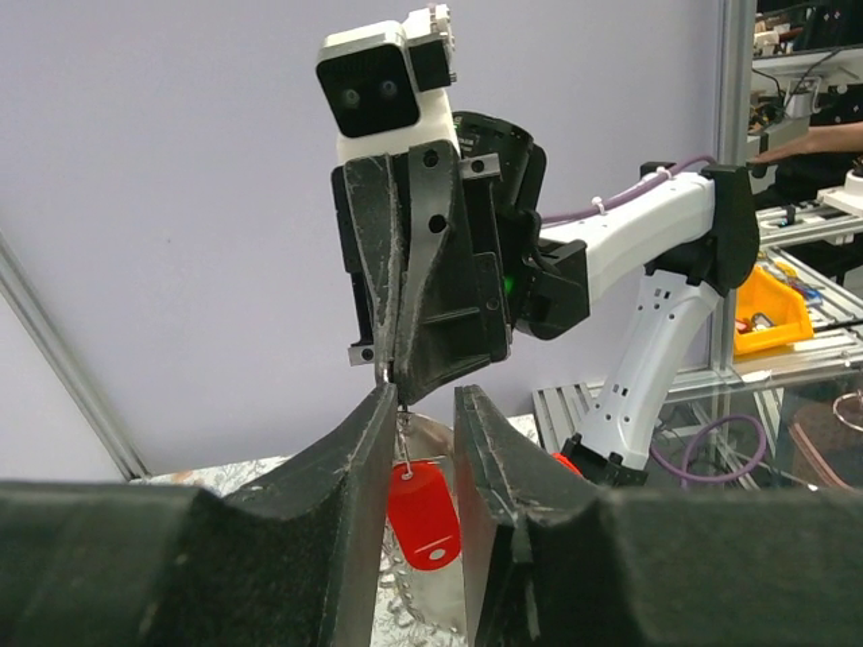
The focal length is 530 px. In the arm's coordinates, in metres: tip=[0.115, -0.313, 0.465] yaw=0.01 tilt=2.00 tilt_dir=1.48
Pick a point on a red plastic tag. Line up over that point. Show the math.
Red plastic tag: at (422, 515)
Where the gripper would land: (442, 474)
Error right in the picture ≈ -0.009 m
Error up in the picture ≈ -0.006 m
Picture right, in the arm's axes = (cos(yaw), sin(yaw)) = (cos(0.01), sin(0.01)) = (1.000, 0.010)
Picture up, in the arm's axes = (-sin(yaw), cos(yaw)) = (-0.010, 1.000)
Move = error right × picture right + error up × picture up = -0.009 × (1.000, 0.010) + (-0.006) × (-0.010, 1.000) = (-0.009, -0.006) m
New position = tip + move = (0.115, -0.313) + (-0.009, -0.006) = (0.106, -0.319) m
Length of the move = √((-0.009)² + (-0.006)²) = 0.011 m
Lined up before the move (within 0.02 m)? 0.011 < 0.02, so yes
